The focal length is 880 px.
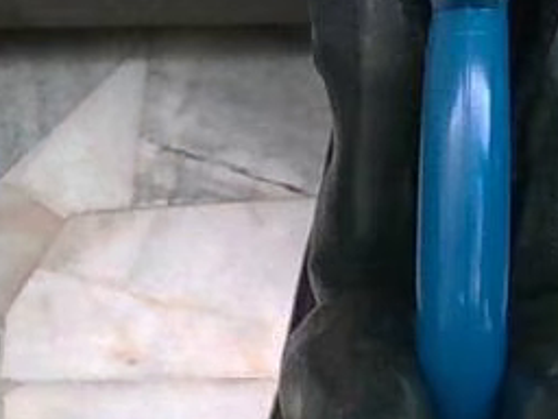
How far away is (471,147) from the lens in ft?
0.252

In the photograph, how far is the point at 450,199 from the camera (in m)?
0.076

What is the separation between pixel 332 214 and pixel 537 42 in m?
0.030

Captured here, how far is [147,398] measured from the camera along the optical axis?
89.9cm

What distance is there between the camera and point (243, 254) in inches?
39.75

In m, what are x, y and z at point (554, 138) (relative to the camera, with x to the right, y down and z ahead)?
(0.031, -0.008, 0.095)

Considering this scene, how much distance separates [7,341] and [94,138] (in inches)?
11.82

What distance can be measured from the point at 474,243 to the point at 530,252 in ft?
0.070

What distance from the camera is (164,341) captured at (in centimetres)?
94.2

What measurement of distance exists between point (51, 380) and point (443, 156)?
901 mm

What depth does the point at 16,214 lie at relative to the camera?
107.5cm

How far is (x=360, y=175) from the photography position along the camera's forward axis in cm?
9.8

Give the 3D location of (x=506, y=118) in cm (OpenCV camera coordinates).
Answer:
(2.1, -0.8, 7.9)

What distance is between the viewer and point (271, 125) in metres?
1.141

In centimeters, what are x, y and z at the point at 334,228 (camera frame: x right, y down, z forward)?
(0.6, 0.2, 9.9)

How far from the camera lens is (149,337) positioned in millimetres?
946
